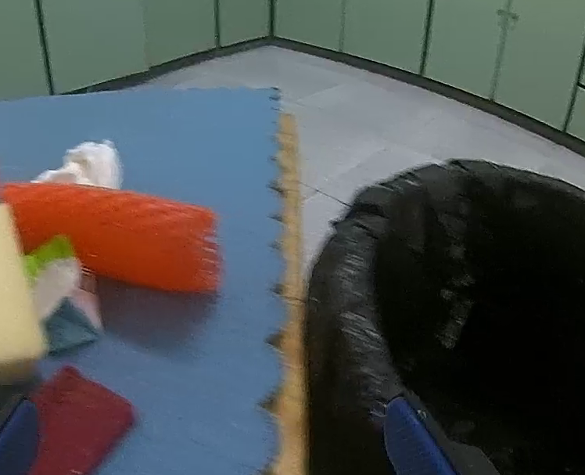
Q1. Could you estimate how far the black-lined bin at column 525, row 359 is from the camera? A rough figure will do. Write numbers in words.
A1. Thirty-nine centimetres

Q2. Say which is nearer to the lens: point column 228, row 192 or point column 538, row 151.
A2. Point column 228, row 192

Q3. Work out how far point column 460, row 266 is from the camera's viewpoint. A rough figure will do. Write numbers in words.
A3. Thirty-six centimetres

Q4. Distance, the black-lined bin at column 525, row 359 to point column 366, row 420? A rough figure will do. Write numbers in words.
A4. Twenty-eight centimetres

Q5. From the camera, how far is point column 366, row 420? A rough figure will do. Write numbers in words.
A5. Eighteen centimetres

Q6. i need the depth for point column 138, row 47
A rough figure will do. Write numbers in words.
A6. One hundred eighty-nine centimetres

